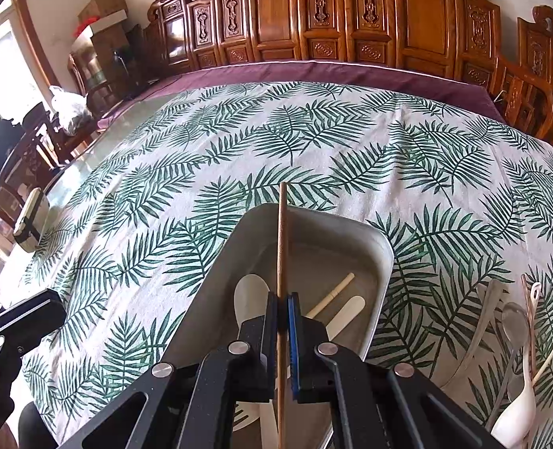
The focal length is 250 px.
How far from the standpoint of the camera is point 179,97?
0.61m

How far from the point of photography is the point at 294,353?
0.08 metres

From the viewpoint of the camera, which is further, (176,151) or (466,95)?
(466,95)

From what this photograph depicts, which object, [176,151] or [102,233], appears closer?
[102,233]

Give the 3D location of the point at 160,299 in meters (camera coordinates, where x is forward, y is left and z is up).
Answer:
(0.227, 0.122, -0.077)

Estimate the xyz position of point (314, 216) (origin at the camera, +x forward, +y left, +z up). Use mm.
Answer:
(190, -30, 7)

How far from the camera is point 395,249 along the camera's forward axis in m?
0.21

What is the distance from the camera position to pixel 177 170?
36.0 centimetres

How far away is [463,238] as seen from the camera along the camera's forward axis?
0.665 feet

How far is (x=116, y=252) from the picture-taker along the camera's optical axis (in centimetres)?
28.1

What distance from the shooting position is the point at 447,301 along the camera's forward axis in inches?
6.74

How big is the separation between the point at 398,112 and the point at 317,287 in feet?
1.13

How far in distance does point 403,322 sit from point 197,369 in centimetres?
16.9

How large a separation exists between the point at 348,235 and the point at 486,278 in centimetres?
15.6

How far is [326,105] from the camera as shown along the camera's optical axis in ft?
1.31

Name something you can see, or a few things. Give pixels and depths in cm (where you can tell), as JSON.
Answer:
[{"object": "grey rectangular tray", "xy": [379, 257], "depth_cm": 17.6}, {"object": "light chopstick", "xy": [331, 295], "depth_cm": 19.4}, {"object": "pale spoon", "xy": [250, 293], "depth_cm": 19.0}, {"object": "brown chopstick", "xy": [281, 242]}]

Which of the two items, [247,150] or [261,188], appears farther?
[247,150]

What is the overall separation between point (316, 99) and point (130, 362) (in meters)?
0.50
